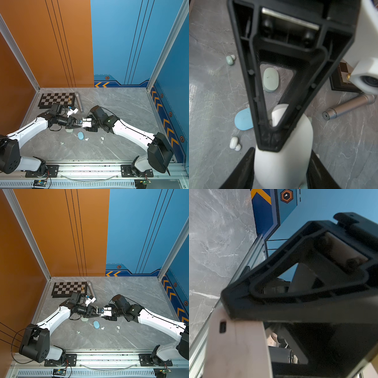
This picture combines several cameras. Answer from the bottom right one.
### distance from the case at (237, 374) to point (220, 197) (centimetres)? Tell me briefly.
42.8 cm

### Tell me which of point (354, 307) and the case at (237, 374) is more distant from the lens. Answer in a sentence.
Point (354, 307) is the more distant one.

### I want the one farther from the camera, point (220, 197) or point (266, 241). Answer in a sentence.
Point (266, 241) sits farther back.

### What's the depth of point (214, 354) in this frame (centimetres)? Tell me briefly.
Looks like 7.0 cm.

### Camera-to-point (323, 306) range (centimetres)? Tell me briefly.
9.0 cm or so.

### Of point (373, 332) and point (229, 348), which sits deeper in the scene? Answer in a sentence.
Point (373, 332) is more distant.

### Please determine how far apart point (373, 332) and point (323, 306) are. Use centimetres. Tell me briefly.
4.8 cm

